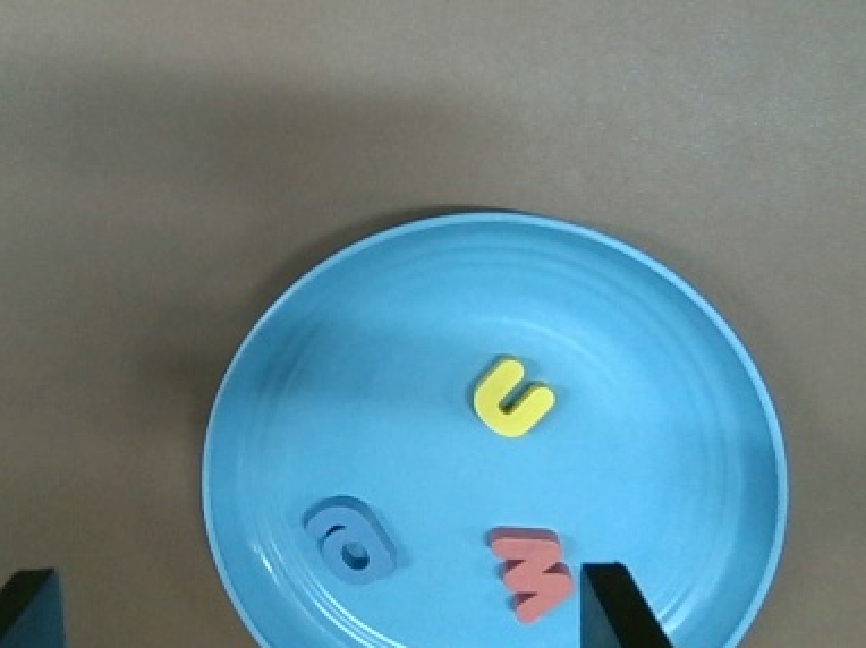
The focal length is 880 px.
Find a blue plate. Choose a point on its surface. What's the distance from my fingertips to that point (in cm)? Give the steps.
Where the fingertips would meet: at (323, 576), depth ~ 16.4 cm
Blue plate: at (363, 492), depth ~ 32.2 cm
Forward = object depth - fingertip depth = 32.2 - 16.4 = 15.8 cm
Right of the fingertips ~ 0.5 cm
Down from the fingertips ~ 2.7 cm
Total distance = sqrt(forward**2 + right**2 + down**2) = sqrt(15.8**2 + 0.5**2 + 2.7**2) = 16.0 cm
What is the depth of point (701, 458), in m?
0.303
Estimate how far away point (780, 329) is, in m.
0.302
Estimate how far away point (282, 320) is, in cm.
29.6
